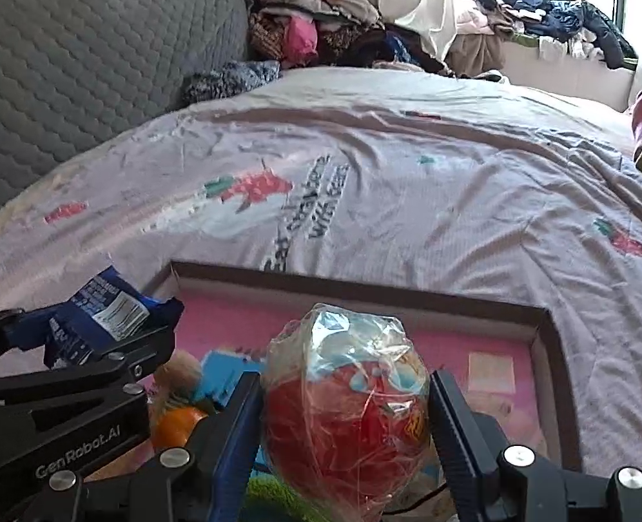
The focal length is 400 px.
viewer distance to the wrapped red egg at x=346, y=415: 0.093 meters
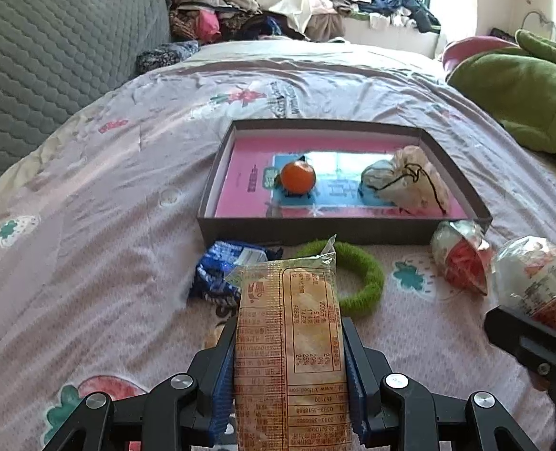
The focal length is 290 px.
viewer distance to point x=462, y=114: 0.563 meters
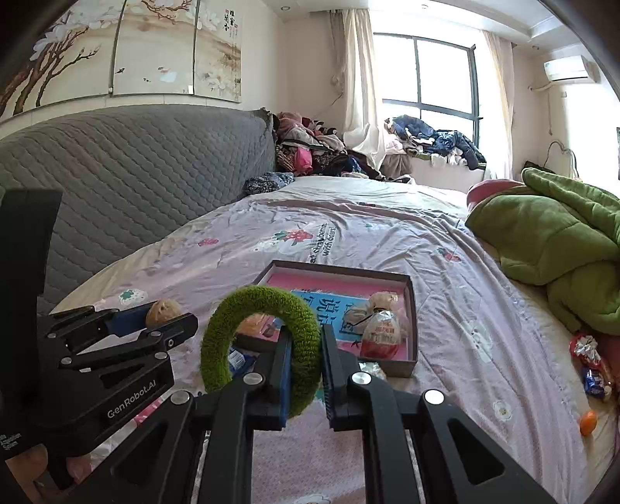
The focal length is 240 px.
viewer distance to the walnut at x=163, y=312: 0.150 meters
